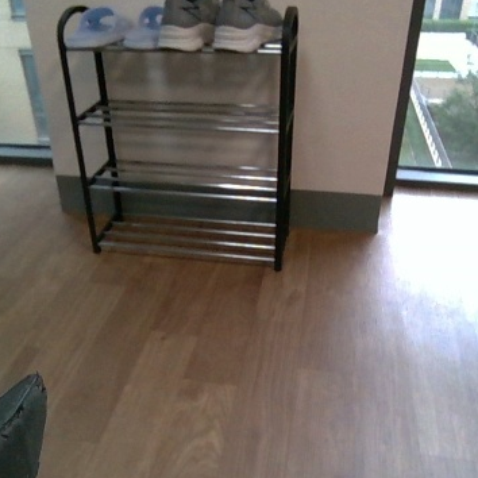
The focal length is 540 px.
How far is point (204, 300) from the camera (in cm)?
125.5
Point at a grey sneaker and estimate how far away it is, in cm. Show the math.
Position in the image: (191, 11)
Opposite edges: (164, 14), (215, 19)
Apparent size = √((215 − 164)² + (19 − 14)²) = 51 px
Real size ≈ 11.0 cm
Distance from the camera = focal length × real size / apparent size = 540 × 11.0 / 51 = 116.5 cm
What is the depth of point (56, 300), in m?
1.270
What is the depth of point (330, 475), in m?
0.861
